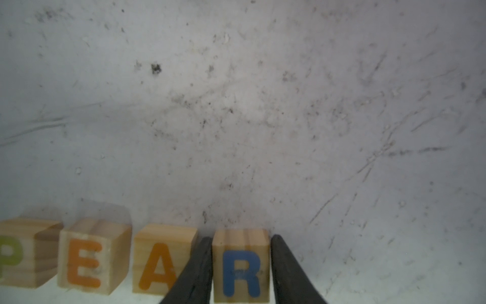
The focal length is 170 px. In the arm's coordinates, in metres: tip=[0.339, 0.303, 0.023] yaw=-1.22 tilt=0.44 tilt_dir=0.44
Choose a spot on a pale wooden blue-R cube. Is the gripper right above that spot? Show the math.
Pale wooden blue-R cube: pixel (241, 274)
Where the gripper would land: (241, 245)
Offset right in the picture ≈ 0.000 m
Offset up in the picture ≈ -0.005 m
Picture right, in the arm's axes = (cos(yaw), sin(yaw)) = (cos(-1.22), sin(-1.22)) = (0.344, -0.939)
Picture up, in the arm's axes = (-sin(yaw), cos(yaw)) = (0.939, 0.344)
Move = offset right × picture right + offset up × picture up = 0.000 × (0.344, -0.939) + (-0.005) × (0.939, 0.344) = (-0.005, -0.002) m
New position = tip + move = (0.339, 0.303) + (-0.005, -0.002) = (0.334, 0.301) m
Length of the move = √((-0.005)² + (-0.002)²) = 0.005 m
Lined up (within 0.02 m)? 0.005 < 0.02, so yes
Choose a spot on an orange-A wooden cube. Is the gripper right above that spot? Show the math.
Orange-A wooden cube: pixel (160, 263)
Where the gripper would land: (241, 245)
Offset right in the picture ≈ -0.043 m
Offset up in the picture ≈ -0.006 m
Picture right, in the arm's axes = (cos(yaw), sin(yaw)) = (cos(-1.22), sin(-1.22)) = (0.344, -0.939)
Picture up, in the arm's axes = (-sin(yaw), cos(yaw)) = (0.939, 0.344)
Move = offset right × picture right + offset up × picture up = -0.043 × (0.344, -0.939) + (-0.006) × (0.939, 0.344) = (-0.020, 0.038) m
New position = tip + move = (0.339, 0.303) + (-0.020, 0.038) = (0.319, 0.341) m
Length of the move = √((-0.020)² + 0.038²) = 0.043 m
Lined up (within 0.02 m)? 0.043 ≥ 0.02, so no
